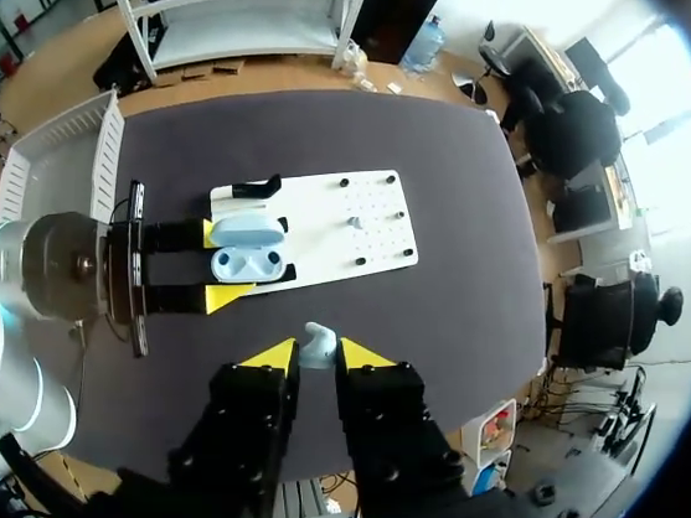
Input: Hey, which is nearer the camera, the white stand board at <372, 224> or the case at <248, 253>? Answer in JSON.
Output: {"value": "case"}
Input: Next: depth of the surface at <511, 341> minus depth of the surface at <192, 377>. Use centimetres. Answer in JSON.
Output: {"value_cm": 16.1}
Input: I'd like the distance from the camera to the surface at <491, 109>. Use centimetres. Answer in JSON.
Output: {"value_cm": 167.4}
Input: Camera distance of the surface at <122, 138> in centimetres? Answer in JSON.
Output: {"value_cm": 30.1}
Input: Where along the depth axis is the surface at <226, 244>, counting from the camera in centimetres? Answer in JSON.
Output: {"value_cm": 15.8}
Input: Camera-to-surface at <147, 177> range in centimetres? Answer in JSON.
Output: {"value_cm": 31.2}
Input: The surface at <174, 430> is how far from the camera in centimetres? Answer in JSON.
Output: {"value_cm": 27.4}
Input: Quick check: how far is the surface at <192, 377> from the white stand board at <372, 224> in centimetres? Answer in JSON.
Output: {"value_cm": 35.1}
